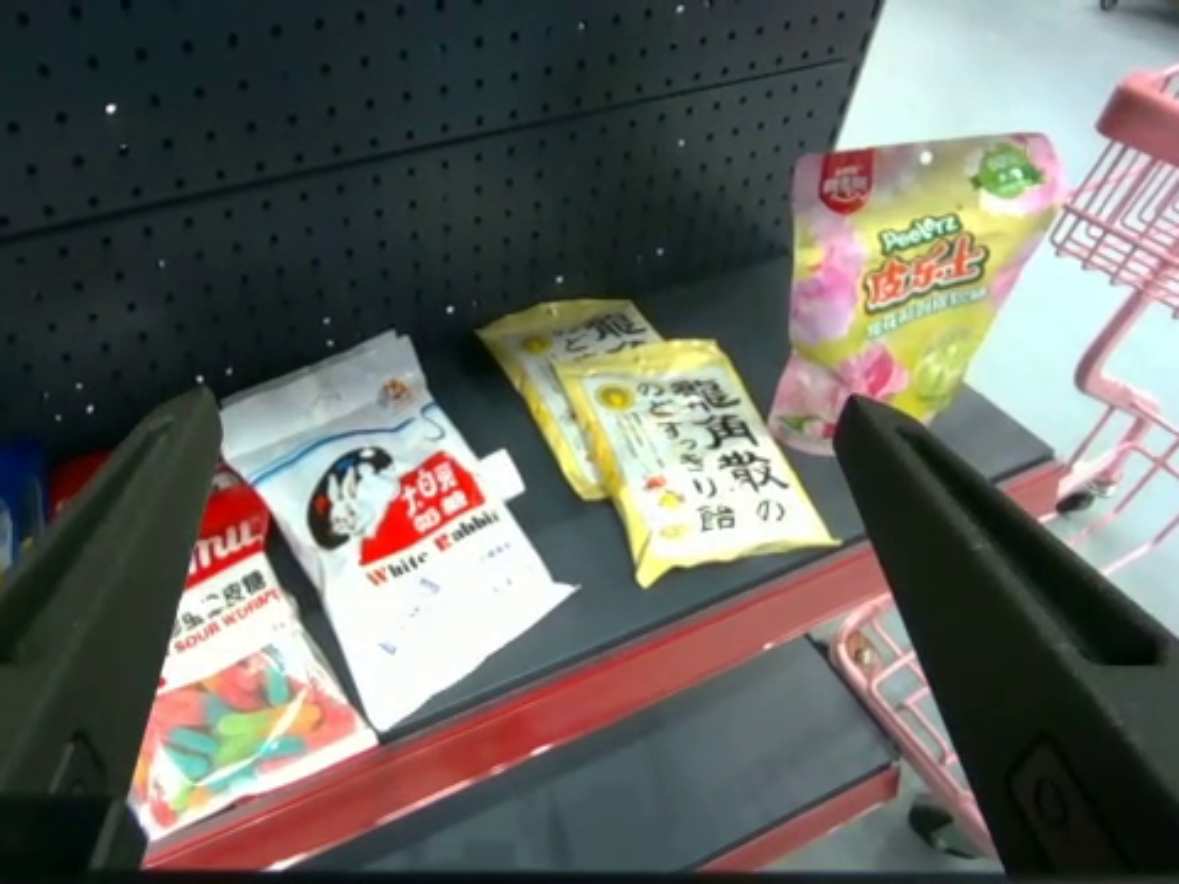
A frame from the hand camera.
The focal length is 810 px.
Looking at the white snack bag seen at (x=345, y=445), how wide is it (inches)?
4.7 in
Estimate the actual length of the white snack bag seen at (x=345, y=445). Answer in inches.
8.5 in
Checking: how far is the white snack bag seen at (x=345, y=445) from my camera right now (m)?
0.501 m
